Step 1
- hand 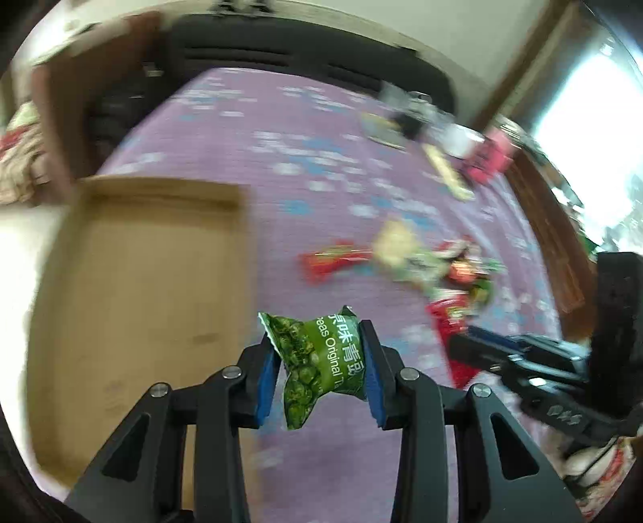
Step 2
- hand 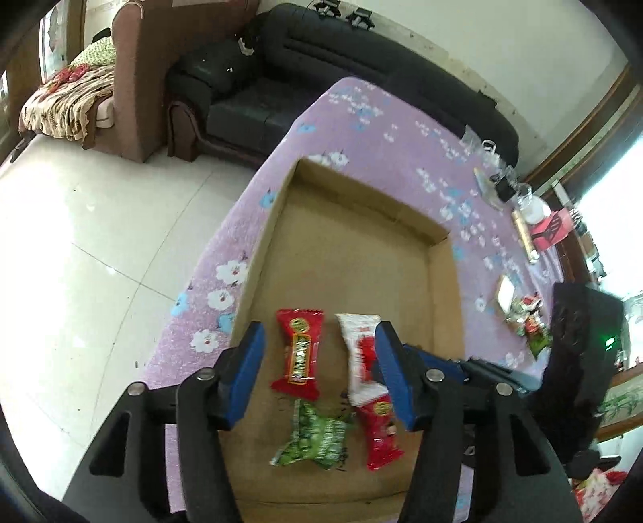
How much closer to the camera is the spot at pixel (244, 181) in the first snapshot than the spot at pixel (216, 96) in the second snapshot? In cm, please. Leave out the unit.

53.7

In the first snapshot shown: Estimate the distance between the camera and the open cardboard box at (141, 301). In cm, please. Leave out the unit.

16.9

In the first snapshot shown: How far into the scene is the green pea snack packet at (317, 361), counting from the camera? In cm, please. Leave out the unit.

10.3

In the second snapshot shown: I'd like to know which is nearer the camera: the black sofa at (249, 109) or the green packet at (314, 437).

green packet

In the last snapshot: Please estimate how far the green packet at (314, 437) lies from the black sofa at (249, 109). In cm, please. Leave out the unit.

107.7

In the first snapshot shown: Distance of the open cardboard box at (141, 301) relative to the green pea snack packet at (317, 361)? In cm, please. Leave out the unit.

16.5

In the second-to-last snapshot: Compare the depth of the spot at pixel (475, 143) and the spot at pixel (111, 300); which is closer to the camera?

spot at pixel (111, 300)

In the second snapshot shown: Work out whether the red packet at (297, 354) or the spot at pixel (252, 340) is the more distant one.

red packet at (297, 354)

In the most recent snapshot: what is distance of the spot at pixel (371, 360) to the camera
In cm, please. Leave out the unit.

17.2

